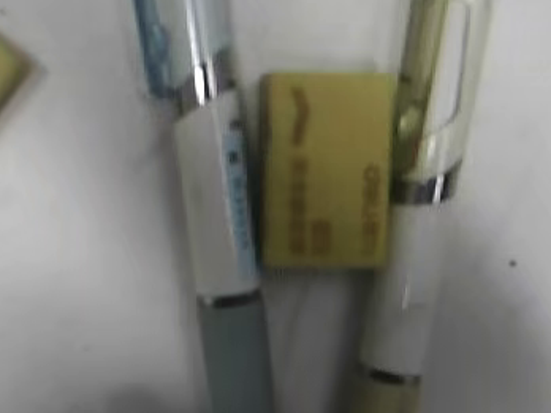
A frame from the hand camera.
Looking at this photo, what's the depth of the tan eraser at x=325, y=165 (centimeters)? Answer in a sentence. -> Along the camera's viewing axis, the tan eraser at x=325, y=165 is 13.6 centimeters out.
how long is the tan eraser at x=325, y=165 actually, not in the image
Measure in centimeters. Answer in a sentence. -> Judging from the image, the tan eraser at x=325, y=165 is about 3.4 centimeters long.
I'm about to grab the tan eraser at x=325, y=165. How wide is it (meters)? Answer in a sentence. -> The width across the tan eraser at x=325, y=165 works out to 0.023 meters.
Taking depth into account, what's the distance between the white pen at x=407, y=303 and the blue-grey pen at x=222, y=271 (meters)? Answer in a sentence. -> The 3D distance between the white pen at x=407, y=303 and the blue-grey pen at x=222, y=271 comes to 0.035 meters.
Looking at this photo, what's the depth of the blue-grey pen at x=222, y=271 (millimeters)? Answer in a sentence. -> The blue-grey pen at x=222, y=271 appears at a camera distance of 137 millimeters.
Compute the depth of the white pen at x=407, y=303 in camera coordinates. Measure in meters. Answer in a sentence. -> In this image, the depth of the white pen at x=407, y=303 is roughly 0.144 meters.
